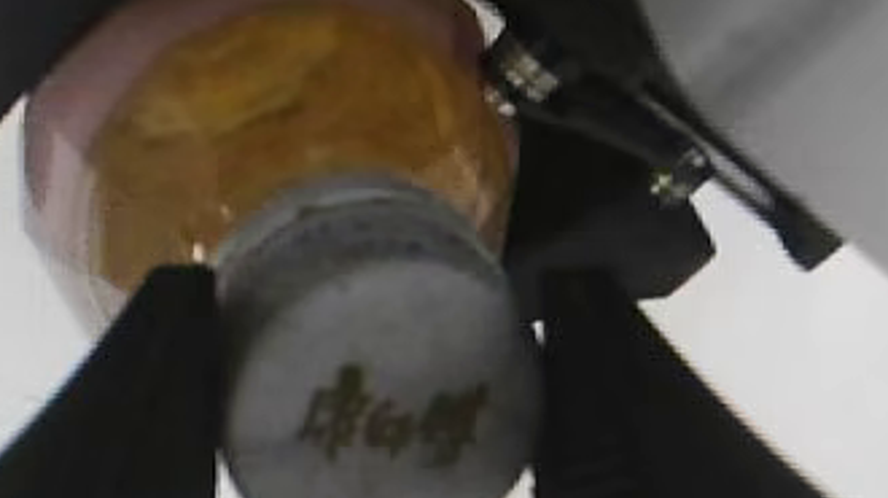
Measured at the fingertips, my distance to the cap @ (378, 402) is 0.6 cm.
